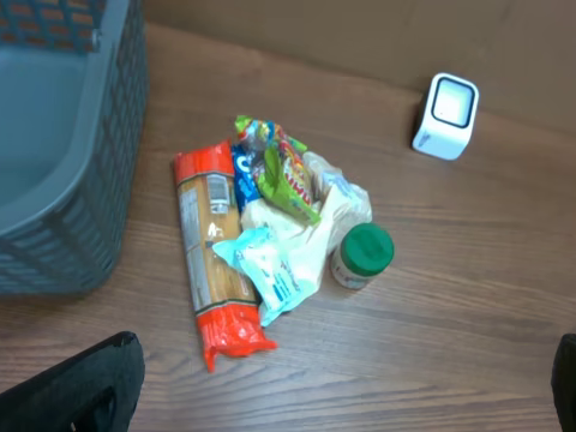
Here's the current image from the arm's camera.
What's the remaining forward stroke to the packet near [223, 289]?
about 304 millimetres
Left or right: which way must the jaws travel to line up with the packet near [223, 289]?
left
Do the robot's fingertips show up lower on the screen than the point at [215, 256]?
yes
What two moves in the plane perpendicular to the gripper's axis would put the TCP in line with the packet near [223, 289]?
left by 141 millimetres; down by 207 millimetres
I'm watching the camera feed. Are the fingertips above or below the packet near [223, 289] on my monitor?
below
